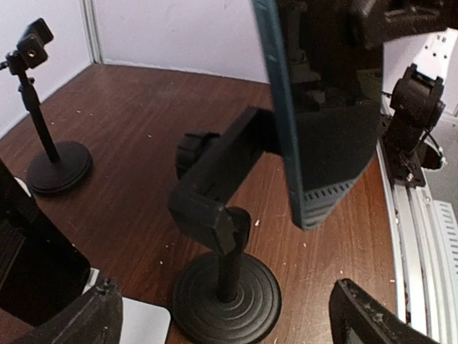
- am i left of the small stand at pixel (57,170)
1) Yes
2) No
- 2) No
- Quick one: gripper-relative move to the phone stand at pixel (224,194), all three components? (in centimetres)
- 0.1 centimeters to the left, 1.9 centimeters up and 4.2 centimeters forward.
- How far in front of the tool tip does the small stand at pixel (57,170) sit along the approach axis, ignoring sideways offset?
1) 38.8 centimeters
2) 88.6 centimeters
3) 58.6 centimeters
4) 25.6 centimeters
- 4) 25.6 centimeters
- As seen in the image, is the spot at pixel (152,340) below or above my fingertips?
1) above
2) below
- 2) below
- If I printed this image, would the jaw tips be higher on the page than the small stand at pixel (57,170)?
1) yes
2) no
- 2) no
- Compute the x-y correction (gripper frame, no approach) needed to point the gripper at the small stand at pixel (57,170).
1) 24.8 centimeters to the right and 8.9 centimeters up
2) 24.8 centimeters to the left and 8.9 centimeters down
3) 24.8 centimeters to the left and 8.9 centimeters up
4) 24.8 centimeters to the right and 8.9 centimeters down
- 2) 24.8 centimeters to the left and 8.9 centimeters down
